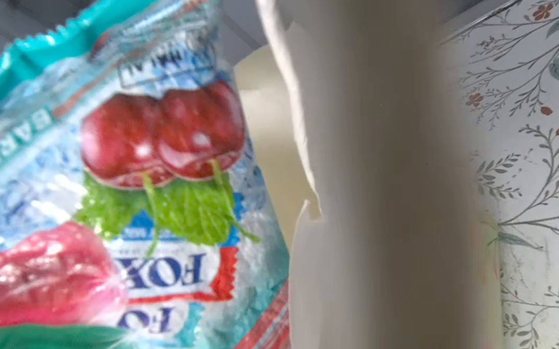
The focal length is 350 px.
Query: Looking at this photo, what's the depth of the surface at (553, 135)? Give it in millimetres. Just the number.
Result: 300
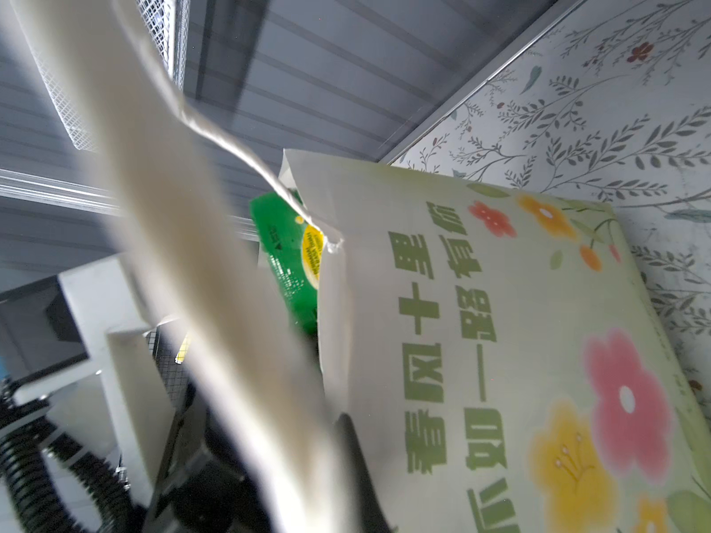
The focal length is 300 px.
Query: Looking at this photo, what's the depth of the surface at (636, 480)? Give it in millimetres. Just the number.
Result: 155
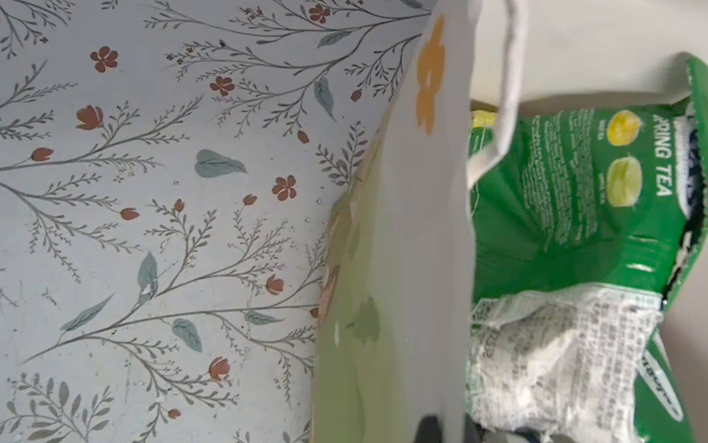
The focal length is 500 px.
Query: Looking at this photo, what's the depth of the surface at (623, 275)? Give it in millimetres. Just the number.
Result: 136
